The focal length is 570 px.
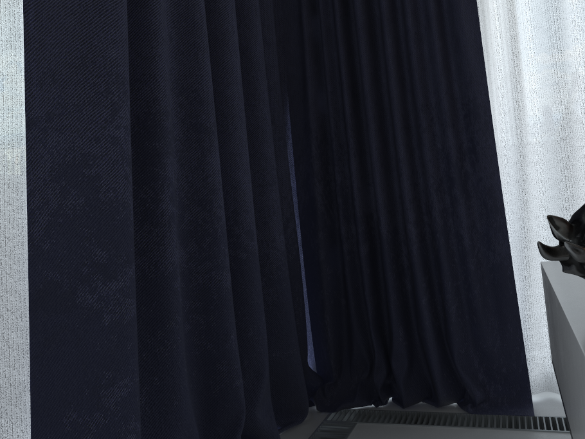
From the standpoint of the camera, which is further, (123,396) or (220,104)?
(220,104)

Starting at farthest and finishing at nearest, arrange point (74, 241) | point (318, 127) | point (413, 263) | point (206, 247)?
1. point (318, 127)
2. point (413, 263)
3. point (206, 247)
4. point (74, 241)

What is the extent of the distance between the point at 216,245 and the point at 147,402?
0.36m

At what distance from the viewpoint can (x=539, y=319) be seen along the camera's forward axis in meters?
1.82

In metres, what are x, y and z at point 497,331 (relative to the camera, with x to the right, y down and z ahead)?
(0.64, 0.35, 1.79)

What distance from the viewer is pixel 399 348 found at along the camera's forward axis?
6.05ft

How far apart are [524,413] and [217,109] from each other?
1246 mm

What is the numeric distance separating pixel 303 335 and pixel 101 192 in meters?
1.07

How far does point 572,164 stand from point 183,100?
1199 mm

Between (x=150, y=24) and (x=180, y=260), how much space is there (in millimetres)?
527

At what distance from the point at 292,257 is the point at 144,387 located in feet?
2.56

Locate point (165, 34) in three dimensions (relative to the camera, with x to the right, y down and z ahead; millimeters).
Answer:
(-283, -411, 1240)

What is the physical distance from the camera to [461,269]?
5.97 ft

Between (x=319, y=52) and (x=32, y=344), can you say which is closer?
(x=32, y=344)

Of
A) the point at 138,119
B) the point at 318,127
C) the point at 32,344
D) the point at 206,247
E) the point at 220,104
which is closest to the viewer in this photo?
the point at 32,344

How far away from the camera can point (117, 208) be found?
1.04 m

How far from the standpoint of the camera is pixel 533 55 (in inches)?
71.3

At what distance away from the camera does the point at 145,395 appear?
1.21 meters

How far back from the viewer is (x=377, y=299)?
1.92 m

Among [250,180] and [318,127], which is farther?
[318,127]

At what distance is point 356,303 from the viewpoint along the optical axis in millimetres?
1937

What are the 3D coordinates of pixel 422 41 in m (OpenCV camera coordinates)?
(0.43, -0.59, 1.83)

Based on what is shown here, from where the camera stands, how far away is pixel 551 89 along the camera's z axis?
5.73 feet
